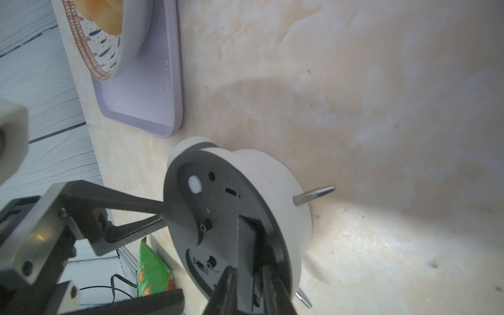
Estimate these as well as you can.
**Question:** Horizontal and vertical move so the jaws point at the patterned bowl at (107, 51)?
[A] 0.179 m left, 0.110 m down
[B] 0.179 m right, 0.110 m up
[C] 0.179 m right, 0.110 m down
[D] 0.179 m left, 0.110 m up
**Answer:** D

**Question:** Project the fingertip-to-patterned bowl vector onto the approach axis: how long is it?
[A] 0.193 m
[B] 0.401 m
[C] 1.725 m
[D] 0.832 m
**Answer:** A

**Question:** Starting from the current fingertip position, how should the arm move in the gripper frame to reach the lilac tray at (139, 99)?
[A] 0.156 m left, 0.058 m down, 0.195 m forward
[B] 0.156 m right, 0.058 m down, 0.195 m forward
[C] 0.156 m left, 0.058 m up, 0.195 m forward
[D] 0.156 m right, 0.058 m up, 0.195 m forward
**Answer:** C

